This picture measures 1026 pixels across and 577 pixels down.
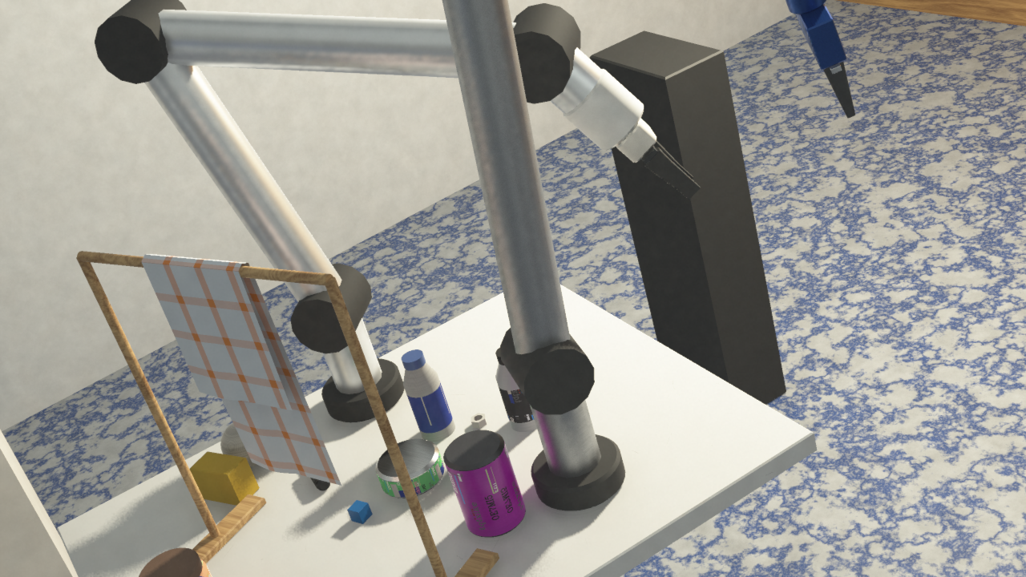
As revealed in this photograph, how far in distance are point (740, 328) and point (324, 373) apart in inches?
54.00

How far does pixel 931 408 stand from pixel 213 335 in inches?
80.96

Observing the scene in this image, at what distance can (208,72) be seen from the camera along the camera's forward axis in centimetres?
404.5

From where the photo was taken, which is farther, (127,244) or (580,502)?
(127,244)

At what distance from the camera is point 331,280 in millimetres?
1224

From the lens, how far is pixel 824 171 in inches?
161.18

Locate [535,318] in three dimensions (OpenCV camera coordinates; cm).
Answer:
(2.5, 3.3, 140.9)

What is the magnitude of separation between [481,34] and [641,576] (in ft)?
5.664

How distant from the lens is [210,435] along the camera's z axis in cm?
366.1

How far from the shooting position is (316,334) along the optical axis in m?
1.743

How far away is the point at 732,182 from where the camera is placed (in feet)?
9.311

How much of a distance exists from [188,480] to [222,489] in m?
0.113

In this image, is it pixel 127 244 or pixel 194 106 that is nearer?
pixel 194 106

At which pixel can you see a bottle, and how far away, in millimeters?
[426,397], 1679 millimeters

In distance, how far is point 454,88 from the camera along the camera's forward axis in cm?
456.5

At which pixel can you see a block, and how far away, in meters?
(224, 478), 1.679 meters

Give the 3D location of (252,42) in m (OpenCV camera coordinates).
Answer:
(-0.314, -0.297, 1.541)

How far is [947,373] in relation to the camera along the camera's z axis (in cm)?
304.5
